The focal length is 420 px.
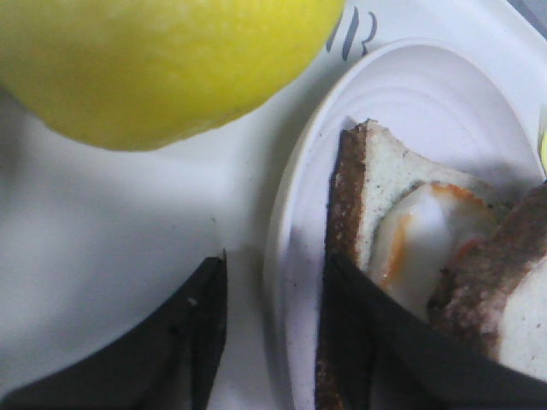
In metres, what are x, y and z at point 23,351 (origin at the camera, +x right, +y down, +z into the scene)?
(-0.059, 0.039, 0.100)

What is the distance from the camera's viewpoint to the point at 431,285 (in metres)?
0.151

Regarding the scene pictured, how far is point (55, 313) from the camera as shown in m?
0.105

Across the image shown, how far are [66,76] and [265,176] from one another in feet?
0.268

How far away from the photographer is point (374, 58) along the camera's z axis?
0.158 metres

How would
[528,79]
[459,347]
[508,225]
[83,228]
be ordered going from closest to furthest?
1. [459,347]
2. [83,228]
3. [508,225]
4. [528,79]

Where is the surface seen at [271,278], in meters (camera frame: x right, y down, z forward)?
(-0.001, 0.026, 0.117)

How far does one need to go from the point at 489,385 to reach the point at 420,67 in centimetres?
15.2

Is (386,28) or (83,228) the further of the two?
(386,28)

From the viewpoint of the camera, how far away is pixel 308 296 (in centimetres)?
15.6

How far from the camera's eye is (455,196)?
0.559ft

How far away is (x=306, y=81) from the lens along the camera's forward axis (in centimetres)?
17.0

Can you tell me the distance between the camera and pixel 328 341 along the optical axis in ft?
0.383

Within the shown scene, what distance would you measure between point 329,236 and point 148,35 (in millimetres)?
104

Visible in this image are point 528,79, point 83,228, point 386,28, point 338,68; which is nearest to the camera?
point 83,228

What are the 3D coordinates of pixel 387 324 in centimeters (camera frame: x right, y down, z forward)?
(2.2, 2.7, 8.1)

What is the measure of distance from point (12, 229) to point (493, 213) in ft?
0.583

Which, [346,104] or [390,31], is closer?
[346,104]

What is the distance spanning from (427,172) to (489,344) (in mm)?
73

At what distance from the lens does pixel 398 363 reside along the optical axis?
70 mm

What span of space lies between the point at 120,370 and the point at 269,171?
9.6 centimetres

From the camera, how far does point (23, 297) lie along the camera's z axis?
101 millimetres

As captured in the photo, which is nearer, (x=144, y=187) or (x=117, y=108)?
(x=117, y=108)
